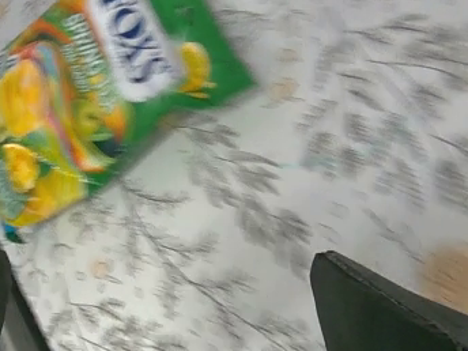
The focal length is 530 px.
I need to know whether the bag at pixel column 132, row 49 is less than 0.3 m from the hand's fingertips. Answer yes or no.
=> yes
